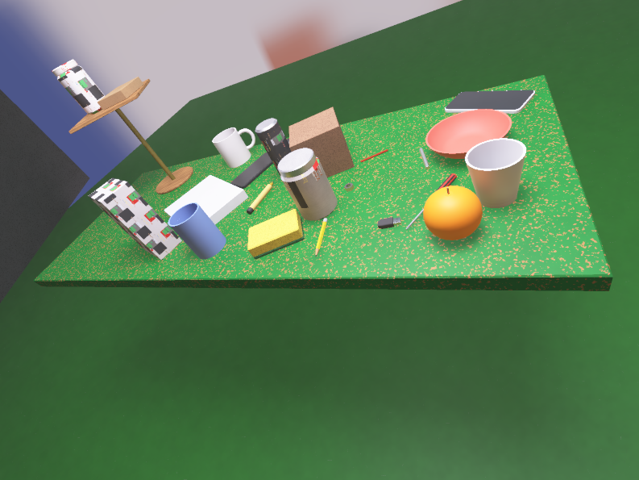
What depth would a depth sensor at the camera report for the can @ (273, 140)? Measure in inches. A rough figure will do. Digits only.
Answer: 28
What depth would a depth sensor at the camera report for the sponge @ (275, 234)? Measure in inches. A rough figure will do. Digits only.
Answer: 24
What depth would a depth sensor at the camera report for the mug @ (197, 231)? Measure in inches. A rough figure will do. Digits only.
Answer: 25
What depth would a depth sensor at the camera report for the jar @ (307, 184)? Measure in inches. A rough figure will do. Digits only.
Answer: 22
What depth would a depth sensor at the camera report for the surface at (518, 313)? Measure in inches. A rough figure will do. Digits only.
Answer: 46
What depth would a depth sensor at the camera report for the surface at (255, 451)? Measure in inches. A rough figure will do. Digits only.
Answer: 47
